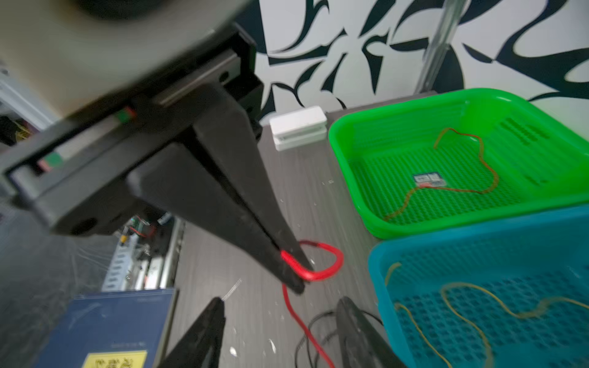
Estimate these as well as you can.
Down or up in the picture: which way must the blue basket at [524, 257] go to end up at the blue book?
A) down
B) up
A
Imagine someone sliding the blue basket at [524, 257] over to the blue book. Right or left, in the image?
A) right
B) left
B
